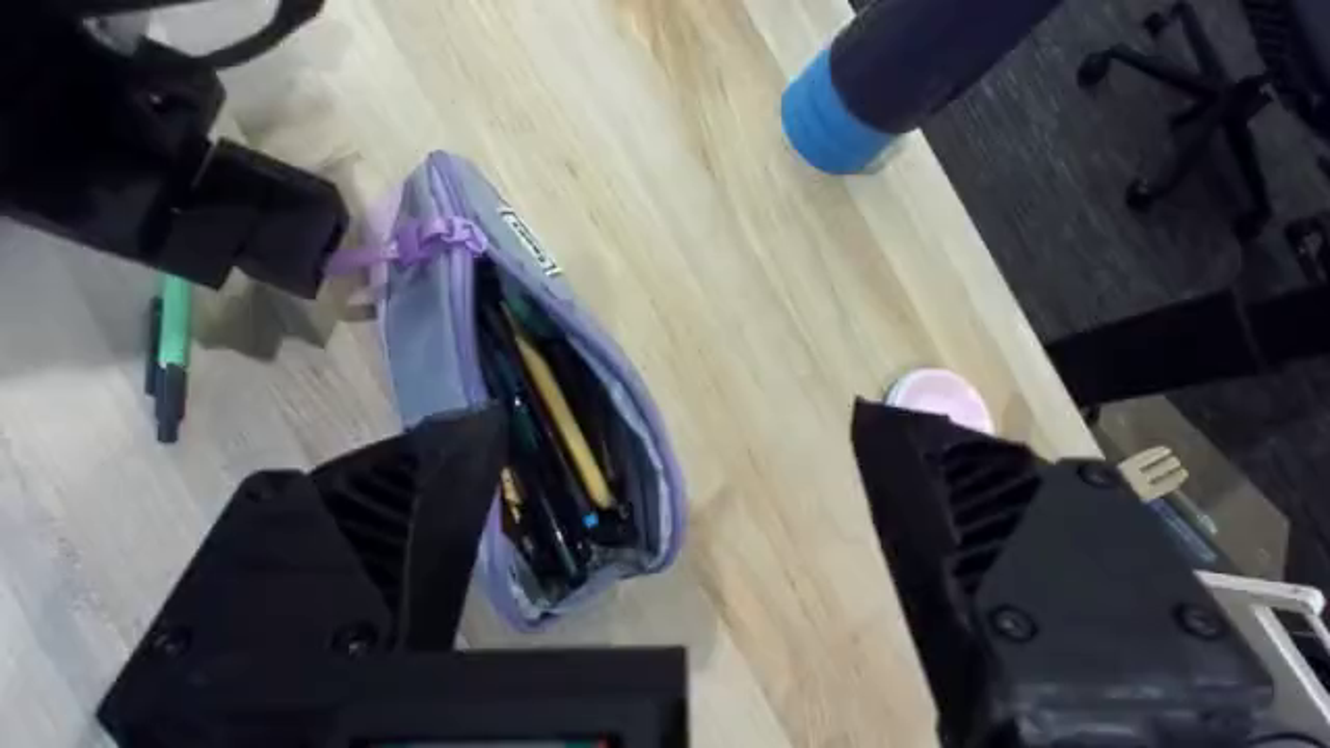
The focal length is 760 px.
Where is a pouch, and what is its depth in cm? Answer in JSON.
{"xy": [530, 445], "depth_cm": 35.4}
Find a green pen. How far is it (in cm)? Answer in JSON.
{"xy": [173, 354], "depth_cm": 33.0}
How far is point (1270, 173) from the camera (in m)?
2.21
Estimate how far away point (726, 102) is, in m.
0.49
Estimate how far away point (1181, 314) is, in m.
1.24
